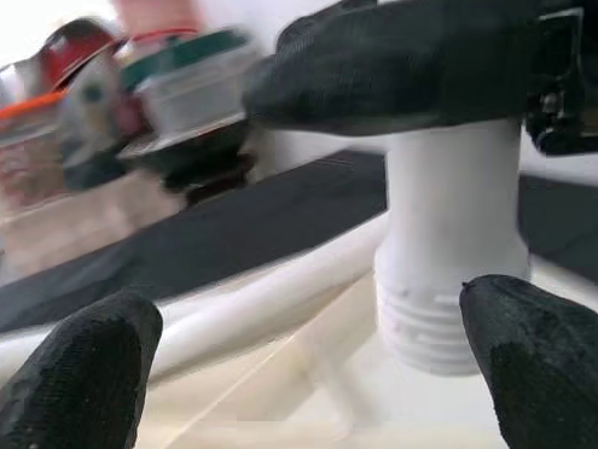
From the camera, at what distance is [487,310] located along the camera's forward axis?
89 millimetres

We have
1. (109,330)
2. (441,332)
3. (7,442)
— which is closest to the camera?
(7,442)

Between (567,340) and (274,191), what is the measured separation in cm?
75.6

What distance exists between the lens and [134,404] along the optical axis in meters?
0.083

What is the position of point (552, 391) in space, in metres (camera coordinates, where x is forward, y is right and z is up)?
(0.070, 0.036, -0.024)

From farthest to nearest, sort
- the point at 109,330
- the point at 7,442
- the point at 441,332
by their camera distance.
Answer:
the point at 441,332 → the point at 109,330 → the point at 7,442

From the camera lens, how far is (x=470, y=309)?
0.096m

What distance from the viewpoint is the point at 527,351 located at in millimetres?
75

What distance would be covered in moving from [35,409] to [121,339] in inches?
0.80

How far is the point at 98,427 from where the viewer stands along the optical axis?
0.068 m

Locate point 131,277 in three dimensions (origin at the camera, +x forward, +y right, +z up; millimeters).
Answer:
(672, -231, -73)

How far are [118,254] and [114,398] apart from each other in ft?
2.459

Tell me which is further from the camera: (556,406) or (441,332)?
(441,332)

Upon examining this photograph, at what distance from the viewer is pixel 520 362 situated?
77 mm

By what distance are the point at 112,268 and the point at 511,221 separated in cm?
68.8

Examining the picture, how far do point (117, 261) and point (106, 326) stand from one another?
72.1 centimetres

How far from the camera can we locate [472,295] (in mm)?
96

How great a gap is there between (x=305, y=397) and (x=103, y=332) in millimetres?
260

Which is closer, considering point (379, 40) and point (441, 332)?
point (379, 40)

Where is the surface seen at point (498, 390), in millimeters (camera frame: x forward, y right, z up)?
(84, 34, -28)

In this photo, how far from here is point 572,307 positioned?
76 millimetres

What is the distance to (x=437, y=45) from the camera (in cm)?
8.6
